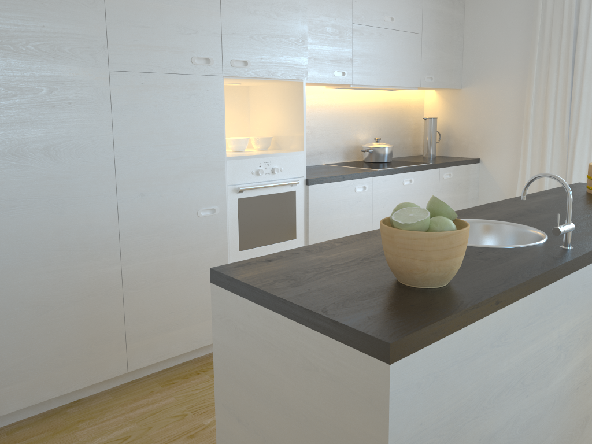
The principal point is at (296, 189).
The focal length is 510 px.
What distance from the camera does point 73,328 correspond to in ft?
7.61

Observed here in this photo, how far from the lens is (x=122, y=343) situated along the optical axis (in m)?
2.48

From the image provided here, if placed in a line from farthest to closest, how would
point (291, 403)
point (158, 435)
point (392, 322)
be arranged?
point (158, 435)
point (291, 403)
point (392, 322)

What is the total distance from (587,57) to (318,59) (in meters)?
1.93

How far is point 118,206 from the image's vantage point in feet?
7.87

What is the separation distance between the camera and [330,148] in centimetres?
408

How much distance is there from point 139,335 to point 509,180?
10.4 feet

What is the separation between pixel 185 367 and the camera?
9.07 feet

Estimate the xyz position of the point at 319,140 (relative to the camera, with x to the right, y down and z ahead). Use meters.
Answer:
(0.18, -0.38, 3.99)

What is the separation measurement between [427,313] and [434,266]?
14 cm

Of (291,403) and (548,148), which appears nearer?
(291,403)

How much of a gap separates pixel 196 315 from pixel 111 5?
5.21 feet

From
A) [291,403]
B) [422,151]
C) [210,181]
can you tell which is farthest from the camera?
[422,151]

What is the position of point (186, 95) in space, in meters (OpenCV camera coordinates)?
(-0.55, -0.47, 2.56)

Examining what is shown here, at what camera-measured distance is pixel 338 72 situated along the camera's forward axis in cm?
353

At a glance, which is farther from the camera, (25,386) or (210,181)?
(210,181)

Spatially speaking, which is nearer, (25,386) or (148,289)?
(25,386)

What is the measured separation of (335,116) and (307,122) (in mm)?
300

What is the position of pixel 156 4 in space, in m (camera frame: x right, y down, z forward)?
(-0.66, -0.88, 2.42)

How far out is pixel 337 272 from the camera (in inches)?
51.1

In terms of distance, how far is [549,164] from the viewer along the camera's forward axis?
391 cm

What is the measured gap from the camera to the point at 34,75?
211cm

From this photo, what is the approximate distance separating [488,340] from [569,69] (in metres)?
3.29
